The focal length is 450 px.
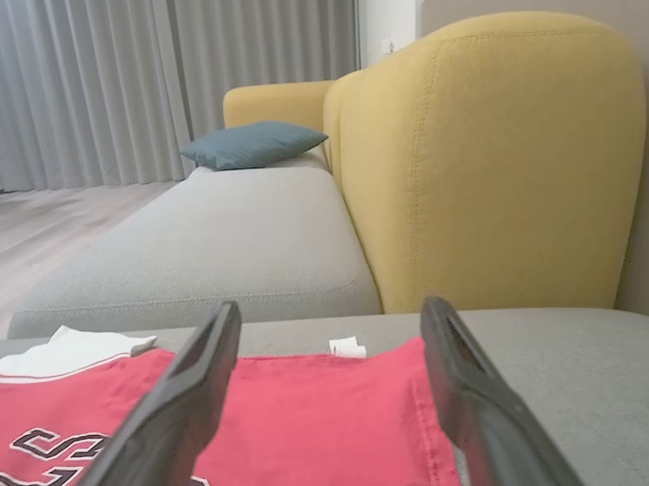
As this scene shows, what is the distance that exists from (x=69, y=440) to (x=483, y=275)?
1.567 ft

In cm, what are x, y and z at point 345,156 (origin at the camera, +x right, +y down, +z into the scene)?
(6.1, -24.8, 131.2)

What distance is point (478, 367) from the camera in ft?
0.274

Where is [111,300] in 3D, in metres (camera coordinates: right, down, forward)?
(-0.305, 0.083, 0.636)

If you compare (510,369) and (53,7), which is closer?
(510,369)

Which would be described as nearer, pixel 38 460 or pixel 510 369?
pixel 38 460

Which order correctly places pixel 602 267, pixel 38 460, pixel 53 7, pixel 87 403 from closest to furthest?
pixel 38 460
pixel 87 403
pixel 602 267
pixel 53 7

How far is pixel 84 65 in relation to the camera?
3531mm

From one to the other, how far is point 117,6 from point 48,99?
902mm

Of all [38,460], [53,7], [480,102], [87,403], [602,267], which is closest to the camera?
[38,460]

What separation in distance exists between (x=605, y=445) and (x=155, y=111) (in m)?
3.879

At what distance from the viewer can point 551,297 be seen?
584 mm

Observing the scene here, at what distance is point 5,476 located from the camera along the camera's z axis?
0.253 metres

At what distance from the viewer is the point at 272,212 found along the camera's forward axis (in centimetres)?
96.4

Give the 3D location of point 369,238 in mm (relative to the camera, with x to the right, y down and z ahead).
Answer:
(81, -6, 808)

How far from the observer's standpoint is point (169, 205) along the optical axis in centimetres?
108.9

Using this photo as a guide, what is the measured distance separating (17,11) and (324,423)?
14.083 ft

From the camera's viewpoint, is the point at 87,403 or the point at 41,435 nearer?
the point at 41,435

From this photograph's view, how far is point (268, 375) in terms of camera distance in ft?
1.126

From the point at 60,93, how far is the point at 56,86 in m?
0.060

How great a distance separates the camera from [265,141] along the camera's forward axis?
1.750 metres

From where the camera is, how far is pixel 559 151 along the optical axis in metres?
0.525

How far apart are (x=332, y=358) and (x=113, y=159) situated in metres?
3.874
